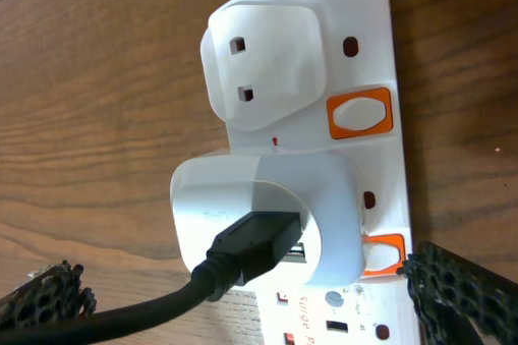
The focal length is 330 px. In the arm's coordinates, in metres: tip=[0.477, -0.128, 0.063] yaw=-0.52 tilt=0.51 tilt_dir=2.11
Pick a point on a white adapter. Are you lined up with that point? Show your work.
White adapter: pixel (296, 45)
Where the gripper would land: (298, 207)
Offset right in the picture ~ 0.005 m
Offset up in the picture ~ 0.070 m
Picture right, in the arm's axes = (cos(yaw), sin(yaw)) = (cos(-0.52), sin(-0.52)) = (0.868, -0.497)
Picture up, in the arm's axes = (-sin(yaw), cos(yaw)) = (0.497, 0.868)
Move = offset right * picture right + offset up * picture up = 0.005 * (0.868, -0.497) + 0.070 * (0.497, 0.868) = (0.039, 0.058) m
New position = tip + move = (0.477, -0.128) + (0.039, 0.058) = (0.516, -0.070) m
Length of the move = sqrt(0.039**2 + 0.058**2) = 0.070 m
Lined up (within 0.02 m)? 0.070 >= 0.02, so no
